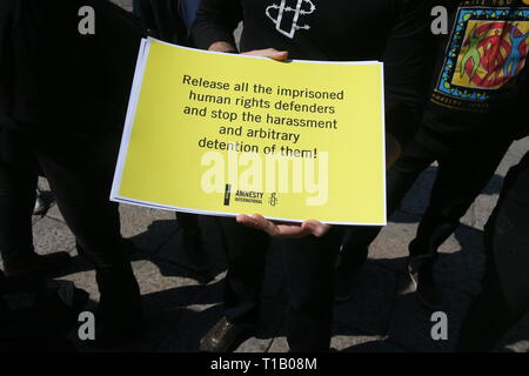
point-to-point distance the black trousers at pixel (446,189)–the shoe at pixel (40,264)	0.99 m
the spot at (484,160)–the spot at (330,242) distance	0.46 m
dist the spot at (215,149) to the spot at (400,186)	0.63 m
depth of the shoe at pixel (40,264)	1.41 m
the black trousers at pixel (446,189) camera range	1.31 m
